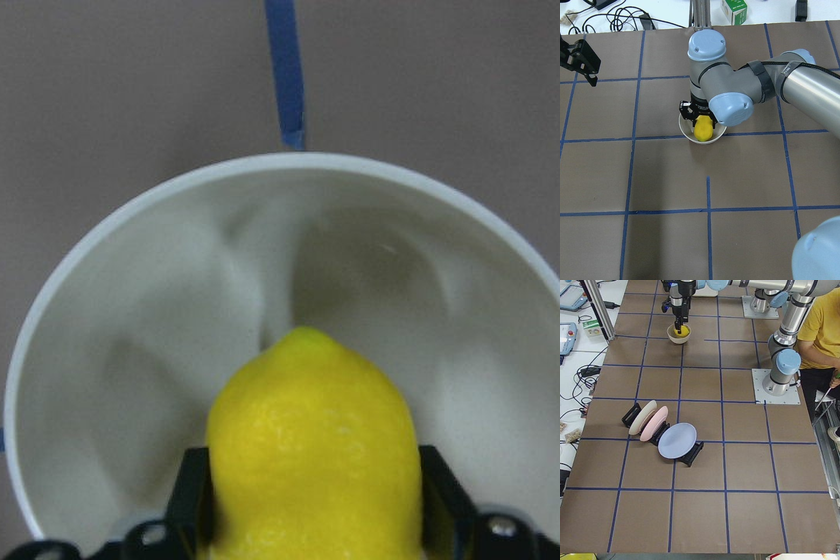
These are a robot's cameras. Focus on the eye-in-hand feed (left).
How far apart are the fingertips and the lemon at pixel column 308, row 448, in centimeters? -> That's about 3.5 cm.
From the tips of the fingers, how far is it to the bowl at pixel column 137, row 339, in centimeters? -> 7.2 cm from the fingertips.
